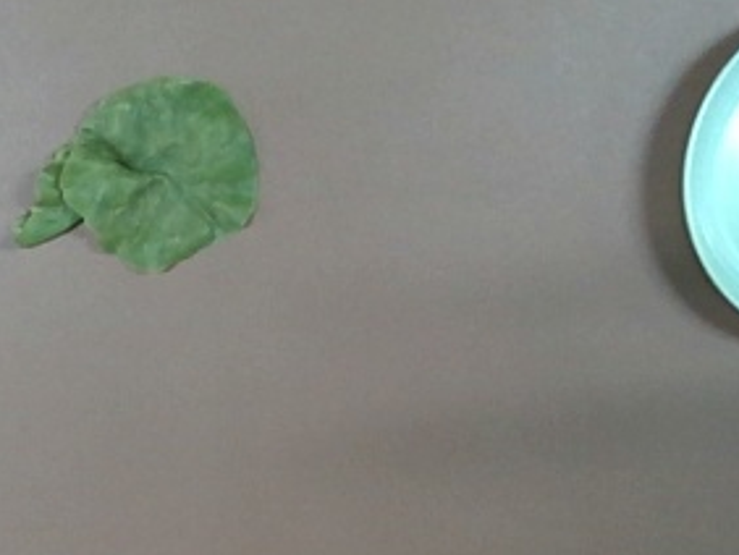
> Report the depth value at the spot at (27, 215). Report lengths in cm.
I'd say 58.2 cm.
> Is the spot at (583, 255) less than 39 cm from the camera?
No
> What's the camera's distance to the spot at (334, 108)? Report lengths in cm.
Close to 61.1 cm.
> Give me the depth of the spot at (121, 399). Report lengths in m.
It's about 0.600 m away.
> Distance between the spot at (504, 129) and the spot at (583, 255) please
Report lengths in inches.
It comes to 3.5 in.
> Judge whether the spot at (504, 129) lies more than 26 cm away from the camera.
Yes
